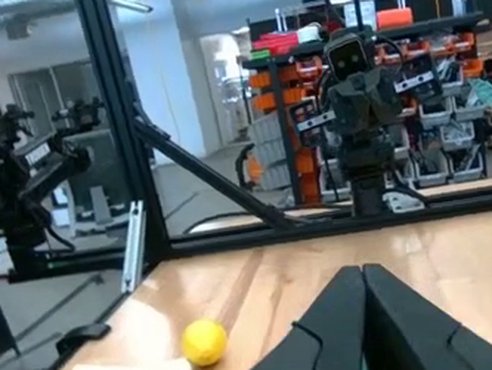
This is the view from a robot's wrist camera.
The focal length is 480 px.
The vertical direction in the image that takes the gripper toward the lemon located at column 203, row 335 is down.
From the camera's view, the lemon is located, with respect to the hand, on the left.
